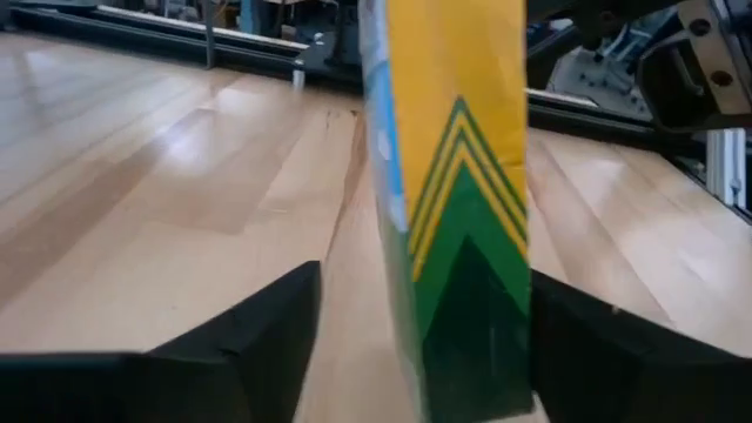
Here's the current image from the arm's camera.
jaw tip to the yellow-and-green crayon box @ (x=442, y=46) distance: 6.4cm.
